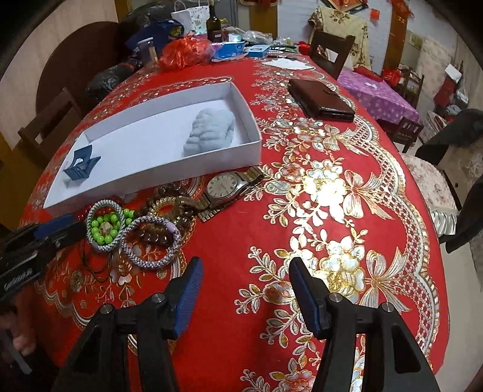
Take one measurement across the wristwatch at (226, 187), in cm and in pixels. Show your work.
True span ≈ 7.5 cm
Edges: (196, 209), (255, 166)
Span in the image = √((255 − 196)² + (209 − 166)²) = 73 px
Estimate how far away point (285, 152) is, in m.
0.217
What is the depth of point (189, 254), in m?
0.156
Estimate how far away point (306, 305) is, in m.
0.081
